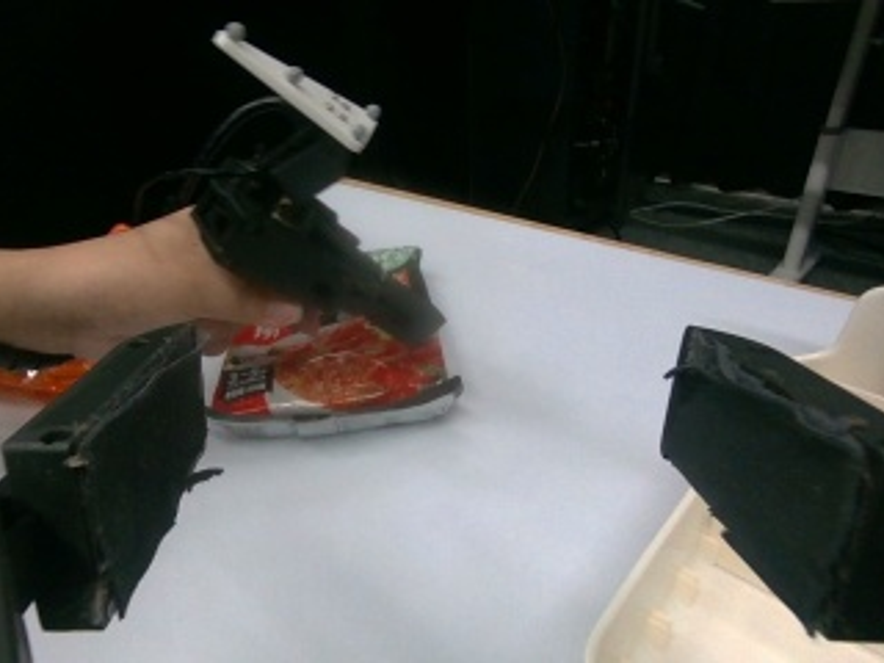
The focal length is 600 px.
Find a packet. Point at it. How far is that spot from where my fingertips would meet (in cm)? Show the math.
Where the fingertips would meet: at (421, 365), depth: about 11.2 cm
Packet: at (332, 379), depth: about 34.4 cm
Ahead = object depth - fingertip depth = 34.4 - 11.2 = 23.2 cm
Right of the fingertips: about -3.3 cm
Down from the fingertips: about 2.2 cm
Total distance = sqrt(ahead^2 + right^2 + down^2) = sqrt(23.2^2 + (-3.3)^2 + 2.2^2) = 23.5 cm
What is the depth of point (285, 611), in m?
0.267
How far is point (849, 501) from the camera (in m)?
0.063
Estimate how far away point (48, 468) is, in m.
0.063
